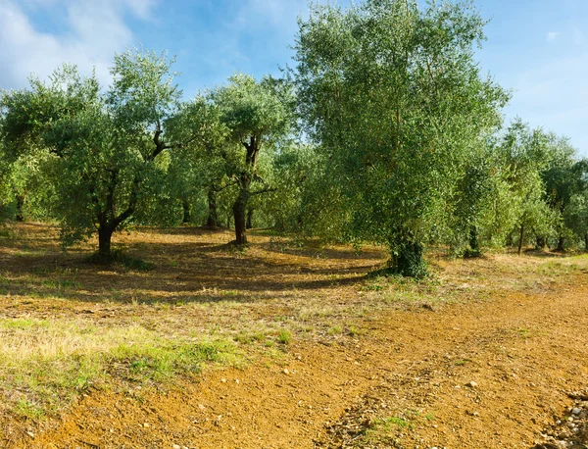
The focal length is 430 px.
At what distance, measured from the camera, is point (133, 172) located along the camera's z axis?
19.8 metres

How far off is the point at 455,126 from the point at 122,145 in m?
14.6

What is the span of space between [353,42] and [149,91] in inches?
395

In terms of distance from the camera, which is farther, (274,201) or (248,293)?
(274,201)

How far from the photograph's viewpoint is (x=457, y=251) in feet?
60.1

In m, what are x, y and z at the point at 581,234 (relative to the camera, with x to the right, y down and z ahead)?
(29.73, 1.06, 44.69)

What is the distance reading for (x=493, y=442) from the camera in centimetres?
640

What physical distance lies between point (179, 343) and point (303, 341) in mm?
2903

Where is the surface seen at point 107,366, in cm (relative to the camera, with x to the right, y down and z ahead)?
(-319, 242, 740)

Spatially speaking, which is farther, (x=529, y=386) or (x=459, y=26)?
(x=459, y=26)

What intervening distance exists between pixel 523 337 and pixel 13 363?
11309 mm

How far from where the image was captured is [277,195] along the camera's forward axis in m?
26.2

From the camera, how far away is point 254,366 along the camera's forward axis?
335 inches

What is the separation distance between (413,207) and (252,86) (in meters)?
17.4

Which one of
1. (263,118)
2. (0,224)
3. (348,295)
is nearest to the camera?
(348,295)

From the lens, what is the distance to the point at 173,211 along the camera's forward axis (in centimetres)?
2064

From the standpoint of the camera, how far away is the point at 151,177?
19.7 metres

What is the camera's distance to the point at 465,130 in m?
16.6

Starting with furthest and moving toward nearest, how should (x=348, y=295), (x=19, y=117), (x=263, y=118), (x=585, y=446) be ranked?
(x=263, y=118) > (x=19, y=117) > (x=348, y=295) > (x=585, y=446)

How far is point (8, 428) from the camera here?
18.2ft

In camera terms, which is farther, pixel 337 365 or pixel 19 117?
pixel 19 117

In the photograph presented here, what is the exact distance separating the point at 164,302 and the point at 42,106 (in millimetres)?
13254

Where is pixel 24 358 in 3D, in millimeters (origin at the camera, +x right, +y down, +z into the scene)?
(-4435, 2197, 7102)
